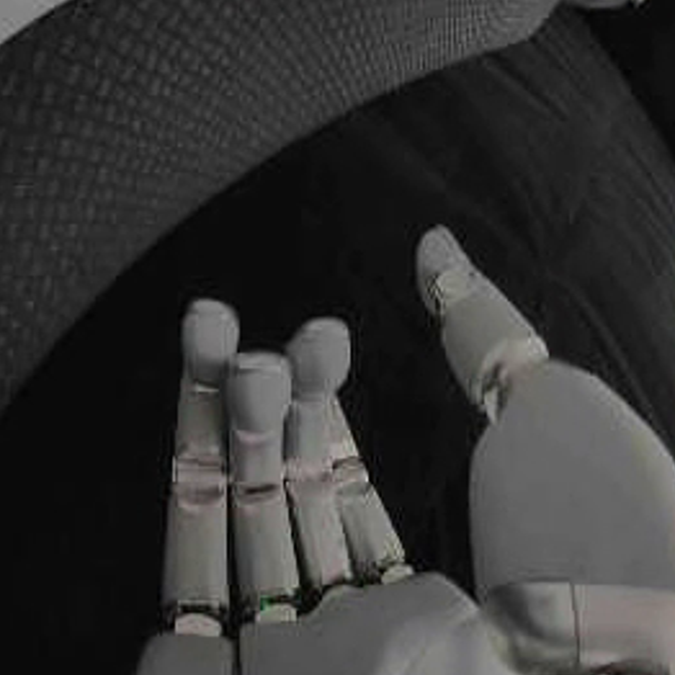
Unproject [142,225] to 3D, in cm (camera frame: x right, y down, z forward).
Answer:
(-12.3, -5.6, 20.2)

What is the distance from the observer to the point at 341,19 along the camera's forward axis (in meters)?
0.207

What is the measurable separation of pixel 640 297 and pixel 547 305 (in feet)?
1.854

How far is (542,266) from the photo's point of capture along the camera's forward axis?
76.6cm

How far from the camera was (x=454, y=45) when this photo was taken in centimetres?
36.2

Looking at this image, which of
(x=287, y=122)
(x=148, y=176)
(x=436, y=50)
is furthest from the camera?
(x=436, y=50)

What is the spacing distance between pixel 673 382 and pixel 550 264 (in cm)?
71.6

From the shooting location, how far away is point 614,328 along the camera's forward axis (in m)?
0.801

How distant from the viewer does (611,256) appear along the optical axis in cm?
89.6

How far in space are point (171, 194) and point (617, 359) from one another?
1.057m

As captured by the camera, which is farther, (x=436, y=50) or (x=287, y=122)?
(x=436, y=50)

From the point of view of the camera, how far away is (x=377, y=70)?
295mm

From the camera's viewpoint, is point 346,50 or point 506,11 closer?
point 346,50

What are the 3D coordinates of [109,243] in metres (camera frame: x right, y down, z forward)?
(-0.136, -0.045, 0.185)

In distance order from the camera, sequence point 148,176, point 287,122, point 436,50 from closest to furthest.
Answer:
point 148,176, point 287,122, point 436,50

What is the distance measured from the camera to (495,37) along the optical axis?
424mm

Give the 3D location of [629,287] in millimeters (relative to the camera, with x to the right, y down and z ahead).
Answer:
(965, -162, 890)

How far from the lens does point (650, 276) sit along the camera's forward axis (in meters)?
0.969

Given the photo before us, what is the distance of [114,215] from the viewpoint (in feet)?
0.579

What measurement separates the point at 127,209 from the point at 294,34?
0.128 meters

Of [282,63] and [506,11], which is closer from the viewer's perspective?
[282,63]

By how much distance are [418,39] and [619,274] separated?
1.026 metres

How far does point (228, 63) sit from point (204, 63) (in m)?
0.016
